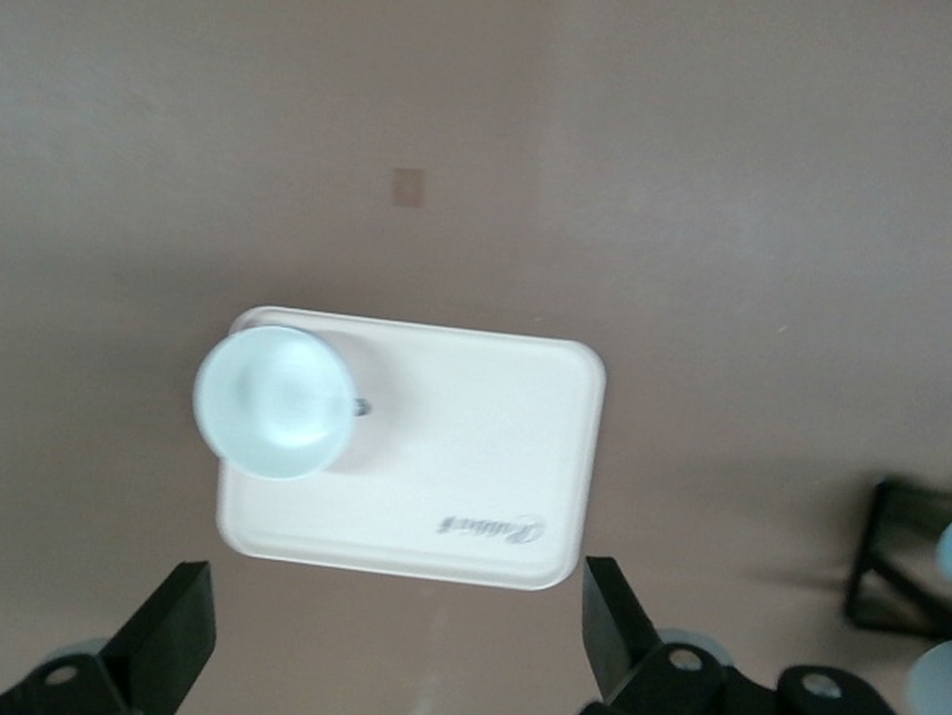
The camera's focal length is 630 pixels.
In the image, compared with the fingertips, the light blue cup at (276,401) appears higher.
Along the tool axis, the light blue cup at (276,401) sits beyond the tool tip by 34.2 cm.
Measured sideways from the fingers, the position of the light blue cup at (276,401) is 12.3 cm to the left.
